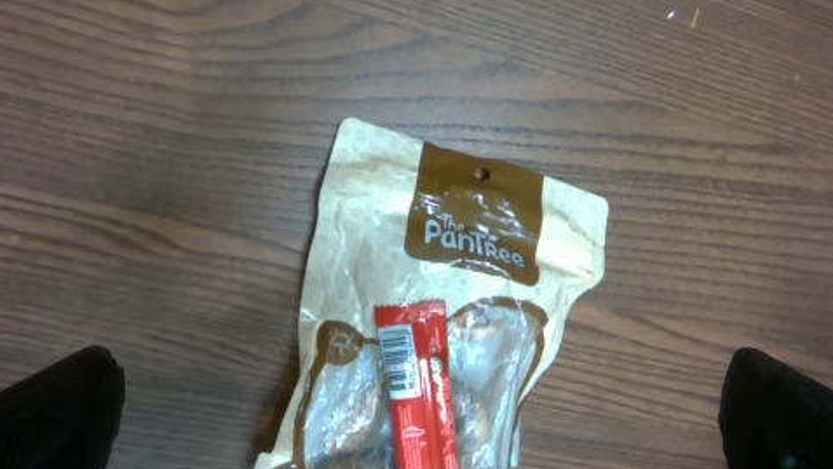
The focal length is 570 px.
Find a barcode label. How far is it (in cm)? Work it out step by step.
Pixel: (396, 335)
Edge pixels: (394, 327), (406, 398)
Size in pixels = sqrt((406 - 394)^2 + (398 - 327)^2) = 72 px
Actual size ≈ 3.2 cm
Distance from the camera = focal length * actual size / size in pixels = 570 * 3.2 / 72 = 25.3 cm
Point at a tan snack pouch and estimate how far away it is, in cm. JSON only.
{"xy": [450, 227], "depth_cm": 27.7}
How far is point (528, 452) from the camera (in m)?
0.304
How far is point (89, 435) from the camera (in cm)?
8.6
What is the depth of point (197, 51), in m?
0.275
